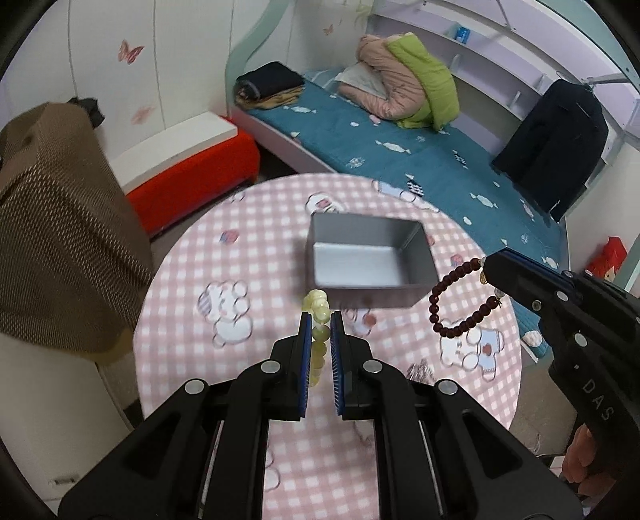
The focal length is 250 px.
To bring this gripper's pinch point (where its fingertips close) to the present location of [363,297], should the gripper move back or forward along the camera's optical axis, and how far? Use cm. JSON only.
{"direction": "forward", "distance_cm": 12.9}

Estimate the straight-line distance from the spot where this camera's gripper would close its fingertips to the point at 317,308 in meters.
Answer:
0.007

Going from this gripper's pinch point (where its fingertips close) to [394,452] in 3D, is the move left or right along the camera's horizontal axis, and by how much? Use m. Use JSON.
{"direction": "right", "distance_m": 0.018}

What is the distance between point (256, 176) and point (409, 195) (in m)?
1.050

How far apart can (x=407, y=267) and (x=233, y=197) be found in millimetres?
279

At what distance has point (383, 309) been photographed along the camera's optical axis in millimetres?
300

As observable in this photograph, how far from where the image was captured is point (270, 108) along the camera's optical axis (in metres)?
1.042

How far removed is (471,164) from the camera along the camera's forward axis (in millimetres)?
1129

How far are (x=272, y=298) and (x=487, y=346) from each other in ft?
1.041

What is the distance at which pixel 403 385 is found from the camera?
0.067 metres

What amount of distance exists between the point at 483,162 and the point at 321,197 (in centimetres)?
137.0

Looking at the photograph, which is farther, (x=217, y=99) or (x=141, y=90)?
(x=217, y=99)

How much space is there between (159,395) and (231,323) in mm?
129

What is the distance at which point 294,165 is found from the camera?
104.5 cm

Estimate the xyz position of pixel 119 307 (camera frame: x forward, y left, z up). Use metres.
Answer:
(0.485, 0.544, -0.136)

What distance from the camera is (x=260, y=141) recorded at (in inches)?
43.95

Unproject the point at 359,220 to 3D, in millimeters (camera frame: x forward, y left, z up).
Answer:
(292, -47, 45)

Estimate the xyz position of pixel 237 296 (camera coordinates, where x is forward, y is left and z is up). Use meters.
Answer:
(0.279, 0.100, -0.047)

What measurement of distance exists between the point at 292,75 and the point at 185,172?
0.739 m

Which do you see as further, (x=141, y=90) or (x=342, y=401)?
(x=141, y=90)

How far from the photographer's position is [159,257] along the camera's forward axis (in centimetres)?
99.1

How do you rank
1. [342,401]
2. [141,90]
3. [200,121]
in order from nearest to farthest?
[342,401]
[141,90]
[200,121]

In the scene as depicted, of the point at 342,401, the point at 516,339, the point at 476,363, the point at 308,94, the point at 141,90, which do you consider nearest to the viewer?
the point at 342,401

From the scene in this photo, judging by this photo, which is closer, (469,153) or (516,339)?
(516,339)

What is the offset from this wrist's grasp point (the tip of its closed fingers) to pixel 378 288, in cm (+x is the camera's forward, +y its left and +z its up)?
(11.1, -5.8, 0.4)

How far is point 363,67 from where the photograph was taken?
1105 millimetres

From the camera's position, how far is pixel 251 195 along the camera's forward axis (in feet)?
1.190
